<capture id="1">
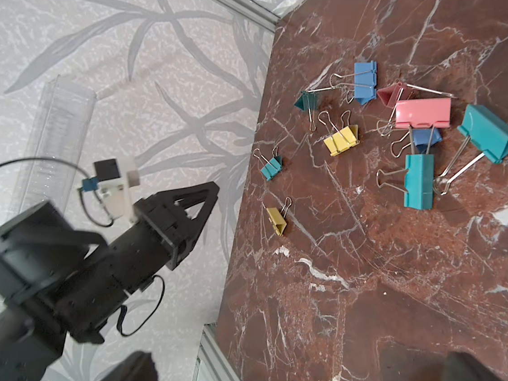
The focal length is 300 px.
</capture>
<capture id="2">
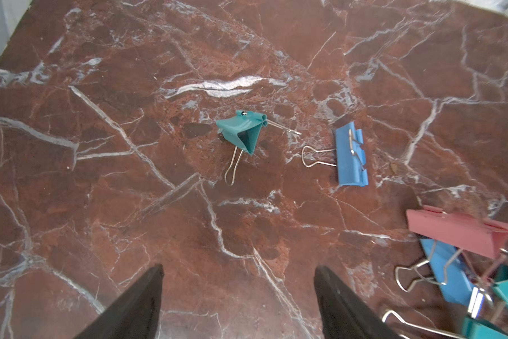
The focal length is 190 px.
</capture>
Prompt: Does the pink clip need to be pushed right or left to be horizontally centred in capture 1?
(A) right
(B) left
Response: B

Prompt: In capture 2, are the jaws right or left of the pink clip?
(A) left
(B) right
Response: A

